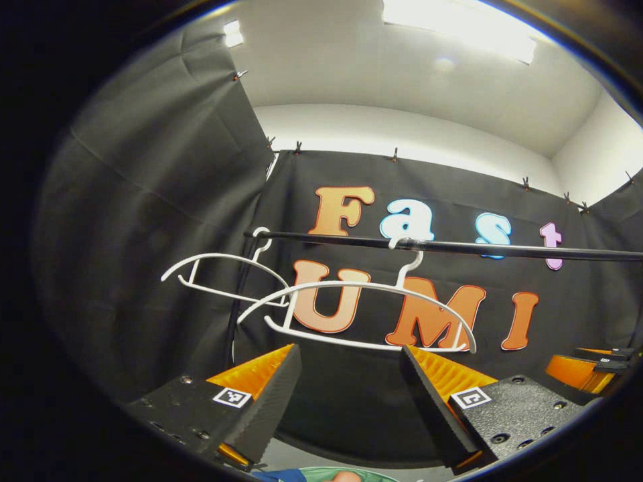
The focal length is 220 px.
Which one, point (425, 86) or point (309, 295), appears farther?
point (425, 86)

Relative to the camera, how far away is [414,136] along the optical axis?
1526mm

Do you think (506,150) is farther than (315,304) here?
Yes

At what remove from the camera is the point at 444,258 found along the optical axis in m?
0.682

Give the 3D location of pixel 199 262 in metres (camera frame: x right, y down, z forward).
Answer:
(-0.444, 0.084, 0.685)

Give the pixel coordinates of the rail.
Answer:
(450,247)

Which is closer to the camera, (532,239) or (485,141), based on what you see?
(532,239)

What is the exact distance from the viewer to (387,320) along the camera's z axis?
698 mm

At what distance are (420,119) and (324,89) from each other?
99.8cm

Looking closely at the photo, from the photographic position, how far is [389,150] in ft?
3.126

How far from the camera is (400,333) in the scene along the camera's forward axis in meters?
0.639

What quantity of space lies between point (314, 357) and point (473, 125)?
2.520 metres

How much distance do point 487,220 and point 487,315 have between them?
42.9 centimetres

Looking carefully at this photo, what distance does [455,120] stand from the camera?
1513mm

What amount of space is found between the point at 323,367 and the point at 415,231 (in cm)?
69.2

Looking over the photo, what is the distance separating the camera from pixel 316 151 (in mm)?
1012

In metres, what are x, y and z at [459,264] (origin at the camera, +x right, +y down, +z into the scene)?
(0.494, 0.097, 0.659)

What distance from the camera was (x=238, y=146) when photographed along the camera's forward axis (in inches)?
30.00
